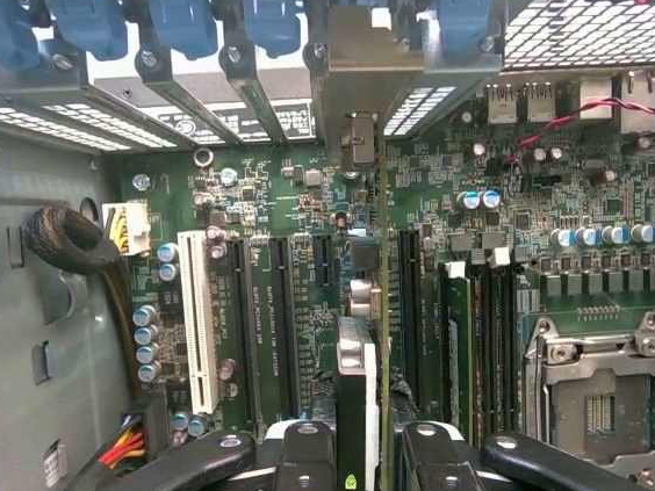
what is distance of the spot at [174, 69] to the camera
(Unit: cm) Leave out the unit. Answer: 11
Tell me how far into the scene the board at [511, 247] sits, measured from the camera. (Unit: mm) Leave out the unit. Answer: 206
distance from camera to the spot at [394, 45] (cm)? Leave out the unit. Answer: 11
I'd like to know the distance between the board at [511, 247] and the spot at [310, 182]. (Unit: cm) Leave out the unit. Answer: 10
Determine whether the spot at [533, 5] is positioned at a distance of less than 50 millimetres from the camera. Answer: nope
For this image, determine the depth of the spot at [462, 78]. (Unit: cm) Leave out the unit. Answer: 12
